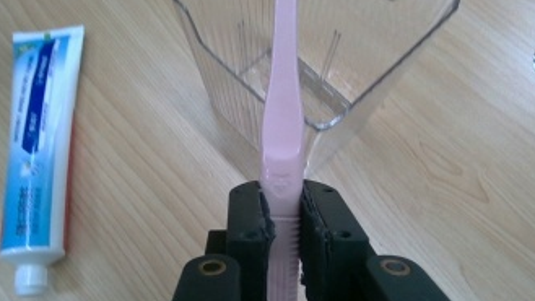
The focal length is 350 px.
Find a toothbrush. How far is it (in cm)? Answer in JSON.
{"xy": [282, 170], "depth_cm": 9.4}
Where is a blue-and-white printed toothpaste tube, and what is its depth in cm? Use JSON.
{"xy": [47, 51], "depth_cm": 27.5}
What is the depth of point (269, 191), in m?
0.096
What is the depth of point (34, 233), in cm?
21.8
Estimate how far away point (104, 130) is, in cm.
27.3
